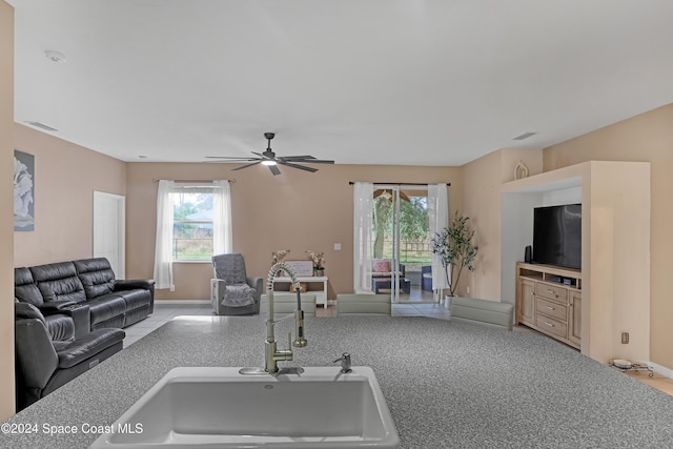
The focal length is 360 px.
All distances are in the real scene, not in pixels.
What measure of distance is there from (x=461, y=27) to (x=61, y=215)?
18.0ft

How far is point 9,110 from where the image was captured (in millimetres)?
2016

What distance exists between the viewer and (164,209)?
258 inches

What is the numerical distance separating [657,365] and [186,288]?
6.78 metres

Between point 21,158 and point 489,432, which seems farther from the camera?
point 21,158

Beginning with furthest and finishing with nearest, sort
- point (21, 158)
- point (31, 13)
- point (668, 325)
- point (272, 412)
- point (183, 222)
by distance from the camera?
point (183, 222) → point (21, 158) → point (668, 325) → point (31, 13) → point (272, 412)

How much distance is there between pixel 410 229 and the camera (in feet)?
23.0

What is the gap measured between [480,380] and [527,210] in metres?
4.91

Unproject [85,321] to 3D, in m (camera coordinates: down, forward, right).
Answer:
(1.09, 4.01, -2.81)

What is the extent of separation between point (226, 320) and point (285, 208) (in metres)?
4.82

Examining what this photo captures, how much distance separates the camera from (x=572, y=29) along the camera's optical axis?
218 cm

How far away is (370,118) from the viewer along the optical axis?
397 centimetres

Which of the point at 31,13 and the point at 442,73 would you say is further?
the point at 442,73

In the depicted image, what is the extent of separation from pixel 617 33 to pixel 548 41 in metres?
0.38

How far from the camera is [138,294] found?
5215 millimetres

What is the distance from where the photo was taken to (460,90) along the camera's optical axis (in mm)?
3156

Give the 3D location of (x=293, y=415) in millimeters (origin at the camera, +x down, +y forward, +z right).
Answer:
(666, 1243, -148)

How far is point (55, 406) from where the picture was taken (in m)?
1.06

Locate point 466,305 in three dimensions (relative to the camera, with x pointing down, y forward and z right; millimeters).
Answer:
(519, 2289, 832)

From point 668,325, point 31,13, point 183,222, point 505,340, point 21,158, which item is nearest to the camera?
point 505,340

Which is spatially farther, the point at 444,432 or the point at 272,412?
the point at 272,412

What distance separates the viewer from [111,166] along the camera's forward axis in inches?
244

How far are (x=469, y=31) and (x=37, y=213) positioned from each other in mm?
5301
